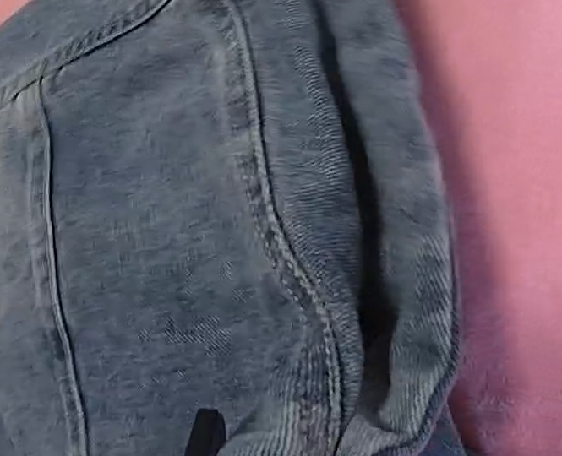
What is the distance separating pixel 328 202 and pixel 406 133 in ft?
0.08

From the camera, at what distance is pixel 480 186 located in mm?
147

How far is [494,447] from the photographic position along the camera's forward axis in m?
0.14

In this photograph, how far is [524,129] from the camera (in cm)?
14.1

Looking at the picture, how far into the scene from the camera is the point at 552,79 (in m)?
0.14

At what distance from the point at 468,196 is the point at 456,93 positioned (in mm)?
33

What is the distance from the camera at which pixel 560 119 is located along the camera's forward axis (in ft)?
0.44

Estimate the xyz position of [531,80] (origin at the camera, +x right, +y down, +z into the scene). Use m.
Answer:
(0.076, -0.047, 0.140)

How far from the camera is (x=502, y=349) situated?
13.8 centimetres

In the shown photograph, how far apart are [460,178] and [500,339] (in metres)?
0.05

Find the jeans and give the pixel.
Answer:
(189, 215)

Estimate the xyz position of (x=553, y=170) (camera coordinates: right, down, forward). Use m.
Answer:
(0.079, -0.019, 0.135)

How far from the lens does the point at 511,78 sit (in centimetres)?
14.4

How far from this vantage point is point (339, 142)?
0.418ft
